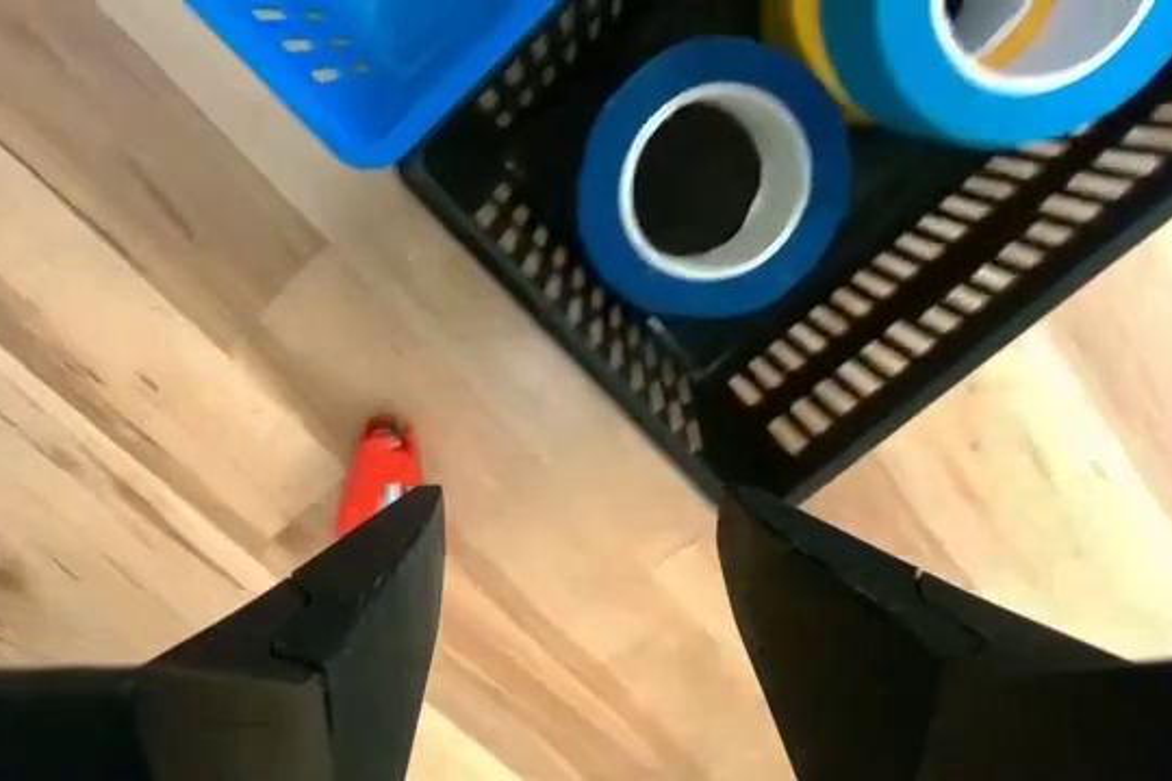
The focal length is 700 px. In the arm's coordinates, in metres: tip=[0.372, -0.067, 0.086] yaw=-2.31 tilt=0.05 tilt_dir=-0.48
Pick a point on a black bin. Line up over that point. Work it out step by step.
Black bin: pixel (576, 304)
Going straight down, the gripper lands at: (570, 354)
Error right in the image ≈ -0.002 m
Error up in the image ≈ 0.023 m
Image right, in the arm's axes = (cos(yaw), sin(yaw)) = (cos(-2.31), sin(-2.31)) = (-0.674, -0.739)
Image up, in the arm's axes = (-sin(yaw), cos(yaw)) = (0.739, -0.674)
Move = error right × image right + error up × image up = -0.002 × (-0.674, -0.739) + 0.023 × (0.739, -0.674) = (0.018, -0.014) m
Target = tip + move = (0.372, -0.067) + (0.018, -0.014) = (0.390, -0.081) m
Distance to move = √(0.018² + (-0.014)²) = 0.023 m
Already lined up (within 0.02 m)? 0.023 ≥ 0.02, so no
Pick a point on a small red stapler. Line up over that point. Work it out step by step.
Small red stapler: pixel (378, 471)
Going straight down, the gripper lands at: (570, 354)
Error right in the image ≈ -0.052 m
Error up in the image ≈ -0.029 m
Image right, in the arm's axes = (cos(yaw), sin(yaw)) = (cos(-2.31), sin(-2.31)) = (-0.674, -0.739)
Image up, in the arm's axes = (-sin(yaw), cos(yaw)) = (0.739, -0.674)
Move = error right × image right + error up × image up = -0.052 × (-0.674, -0.739) + (-0.029) × (0.739, -0.674) = (0.014, 0.058) m
Target = tip + move = (0.372, -0.067) + (0.014, 0.058) = (0.386, -0.009) m
Distance to move = √(0.014² + 0.058²) = 0.060 m
Already lined up (within 0.02 m)? 0.060 ≥ 0.02, so no
